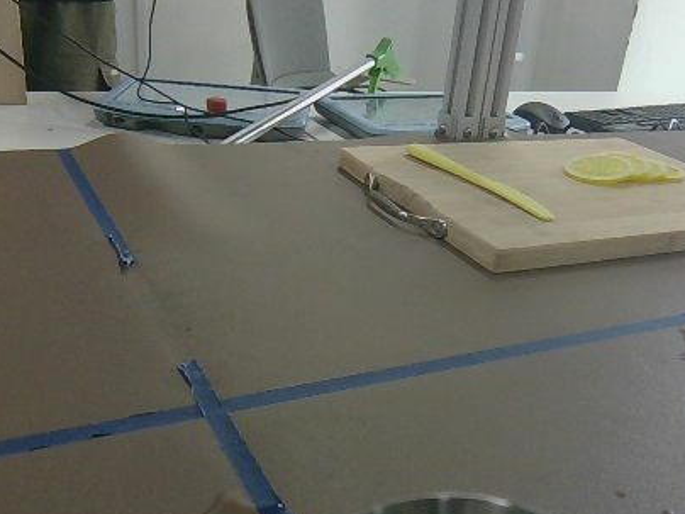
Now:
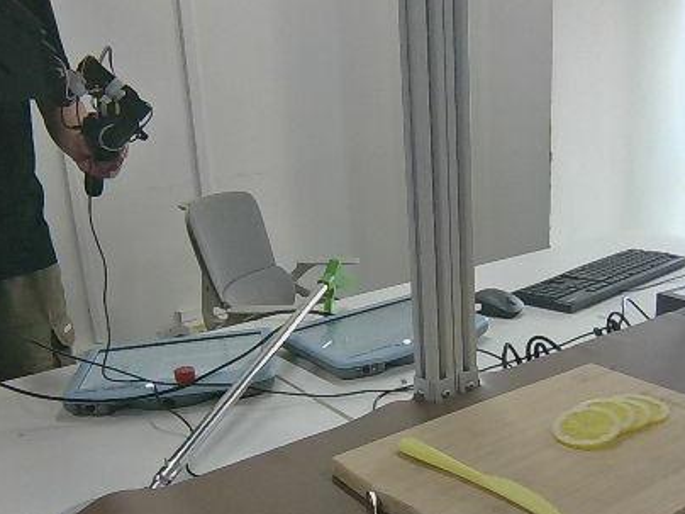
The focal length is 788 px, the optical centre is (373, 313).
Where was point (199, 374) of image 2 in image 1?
[231, 107]
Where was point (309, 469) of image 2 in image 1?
[316, 159]
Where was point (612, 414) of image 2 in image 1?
[628, 162]
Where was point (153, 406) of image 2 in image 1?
[181, 130]
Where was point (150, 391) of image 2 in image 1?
[180, 113]
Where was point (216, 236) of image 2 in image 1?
[275, 21]
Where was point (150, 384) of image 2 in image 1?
[181, 107]
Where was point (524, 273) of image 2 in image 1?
[580, 103]
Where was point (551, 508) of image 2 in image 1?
[542, 207]
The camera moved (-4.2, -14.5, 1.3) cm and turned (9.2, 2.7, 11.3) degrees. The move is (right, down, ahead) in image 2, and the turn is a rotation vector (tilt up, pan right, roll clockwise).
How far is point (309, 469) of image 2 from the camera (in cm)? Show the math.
Match in image 1: (316, 159)
Lens distortion: small
Without the rotation = (316, 159) rotated by (-9.2, -2.7, -11.3) degrees = (264, 304)
Parallax in y = 304 - 469 = -165 px
Pixels from centre = 304 - 313 = -9 px
Depth = (focal length · move down - pixels from centre · move ahead) / parallax = (788 · (-14.5) - (-9) · 1.3) / (-165) = (-11426 - (-11.7)) / (-165) = -11414.3 / (-165) = 69.2 cm
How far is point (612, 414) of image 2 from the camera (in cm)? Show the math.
Match in image 1: (628, 162)
Lens distortion: small
Without the rotation = (628, 162) rotated by (-9.2, -2.7, -11.3) degrees = (562, 249)
Parallax in y = 249 - 414 = -165 px
Pixels from centre = 249 - 313 = -64 px
Depth = (focal length · move down - pixels from centre · move ahead) / parallax = (788 · (-14.5) - (-64) · 1.3) / (-165) = (-11426 - (-83.2)) / (-165) = -11342.8 / (-165) = 68.7 cm
